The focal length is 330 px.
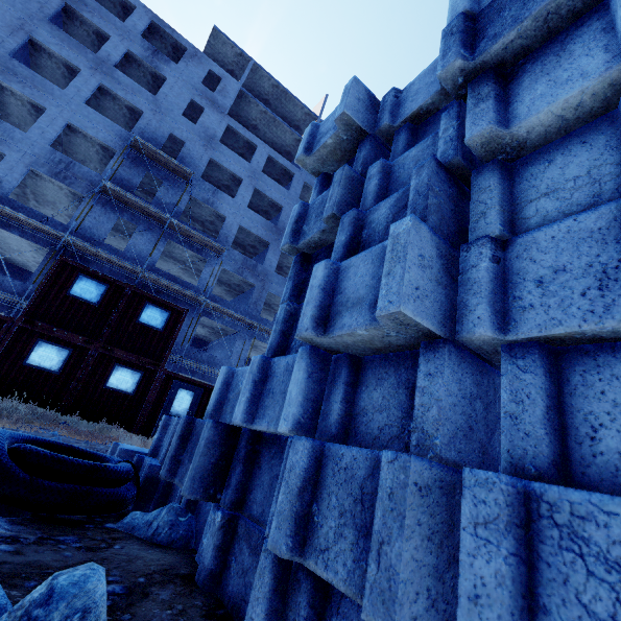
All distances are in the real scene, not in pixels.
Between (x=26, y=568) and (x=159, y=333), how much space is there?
13267 mm

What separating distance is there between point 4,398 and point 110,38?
25886 mm

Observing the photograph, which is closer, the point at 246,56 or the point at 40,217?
the point at 40,217

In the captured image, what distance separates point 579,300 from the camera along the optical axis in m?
0.88

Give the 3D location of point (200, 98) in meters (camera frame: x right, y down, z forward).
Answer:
(-8.74, -16.97, 26.38)

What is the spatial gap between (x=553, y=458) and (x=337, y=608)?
802 mm

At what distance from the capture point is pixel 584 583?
66 centimetres

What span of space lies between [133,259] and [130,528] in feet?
72.5

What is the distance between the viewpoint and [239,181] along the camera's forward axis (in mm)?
28177

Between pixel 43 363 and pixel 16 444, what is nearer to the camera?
pixel 16 444

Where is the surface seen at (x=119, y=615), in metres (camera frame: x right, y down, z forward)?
(-0.67, 1.08, 1.22)

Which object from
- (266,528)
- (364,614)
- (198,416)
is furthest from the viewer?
(198,416)

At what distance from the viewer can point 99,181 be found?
20915 millimetres

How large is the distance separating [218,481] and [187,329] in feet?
71.6

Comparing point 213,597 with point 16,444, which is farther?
point 16,444

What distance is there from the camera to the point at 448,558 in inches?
34.8

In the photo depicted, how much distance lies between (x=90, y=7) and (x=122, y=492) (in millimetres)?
33171

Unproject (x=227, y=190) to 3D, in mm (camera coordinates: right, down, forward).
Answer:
(-7434, -10771, 29643)

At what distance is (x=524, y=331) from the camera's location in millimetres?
970

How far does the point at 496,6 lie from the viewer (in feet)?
4.52

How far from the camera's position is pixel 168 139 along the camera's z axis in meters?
25.9

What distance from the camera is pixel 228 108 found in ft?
91.6

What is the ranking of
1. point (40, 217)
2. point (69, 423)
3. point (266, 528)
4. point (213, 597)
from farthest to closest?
1. point (40, 217)
2. point (69, 423)
3. point (213, 597)
4. point (266, 528)
